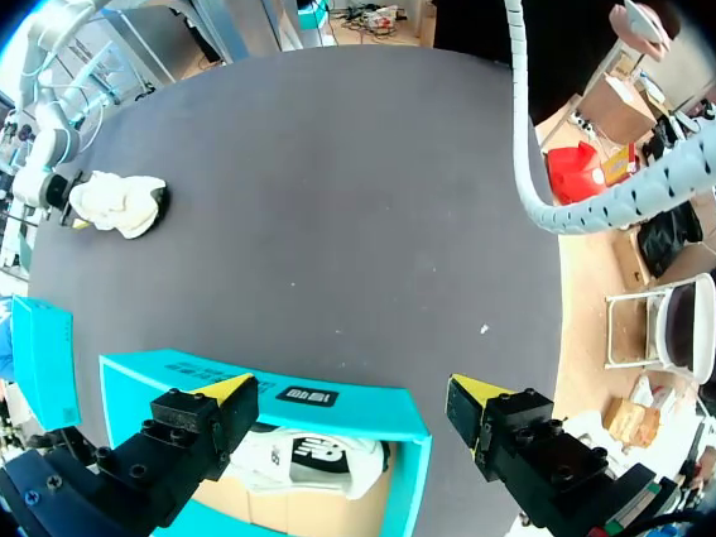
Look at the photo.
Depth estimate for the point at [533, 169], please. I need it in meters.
About 0.352 meters.

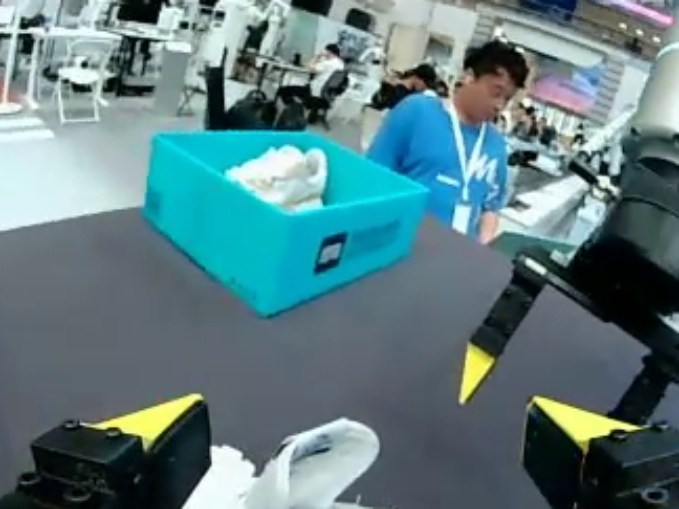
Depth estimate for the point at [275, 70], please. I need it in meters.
About 5.387 meters.

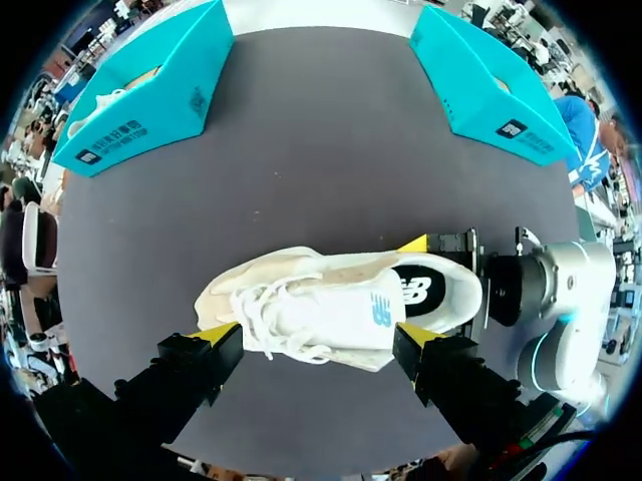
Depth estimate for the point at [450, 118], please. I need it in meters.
About 0.265 meters.

